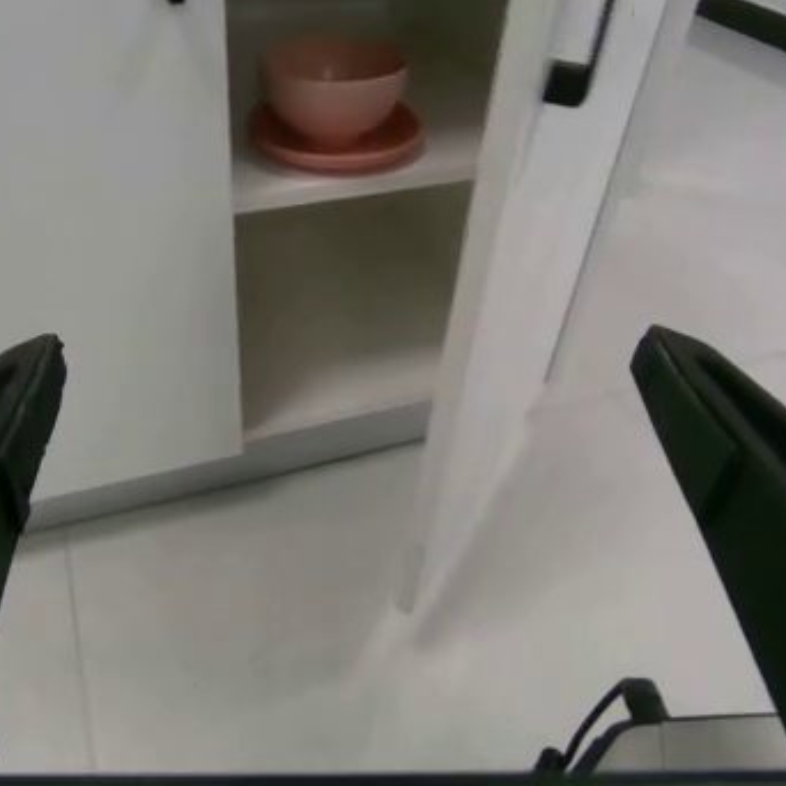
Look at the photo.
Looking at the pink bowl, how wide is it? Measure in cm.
11.9 centimeters

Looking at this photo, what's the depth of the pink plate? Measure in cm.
68.8 centimeters

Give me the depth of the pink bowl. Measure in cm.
65.5 centimeters

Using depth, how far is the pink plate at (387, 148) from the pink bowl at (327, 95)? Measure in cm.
7.3 centimeters

